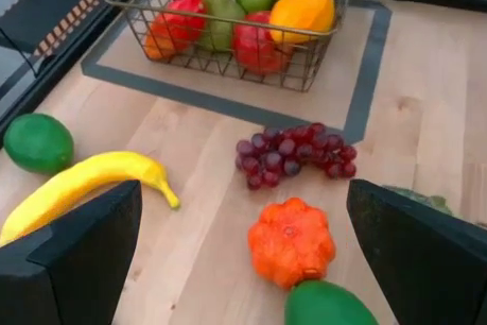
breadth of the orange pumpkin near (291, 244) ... 6.9 centimetres.
